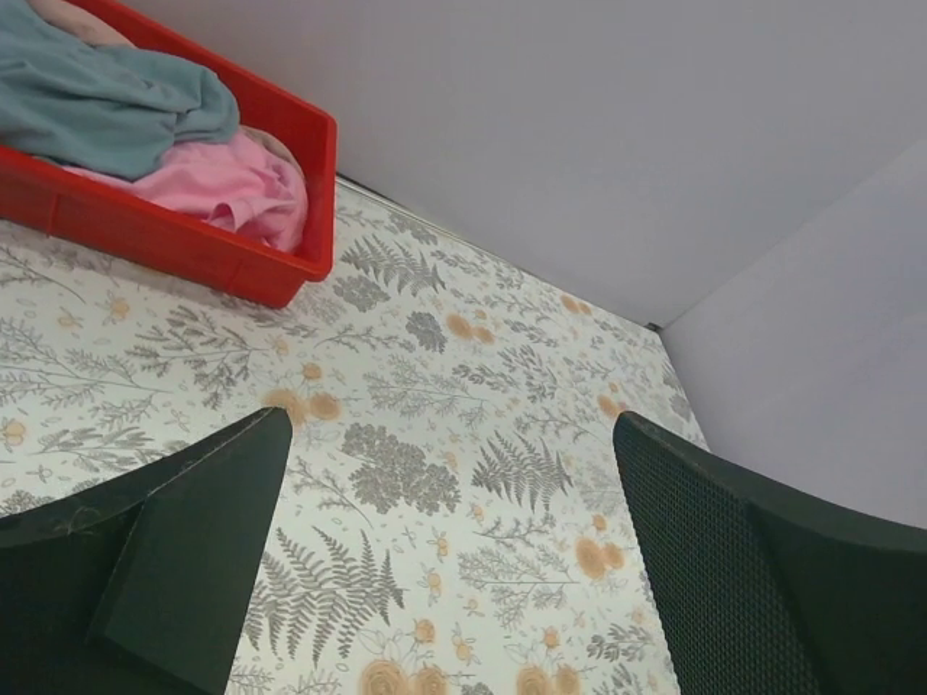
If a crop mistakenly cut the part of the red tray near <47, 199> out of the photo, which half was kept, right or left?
Right.
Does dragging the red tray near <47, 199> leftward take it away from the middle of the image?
Yes.
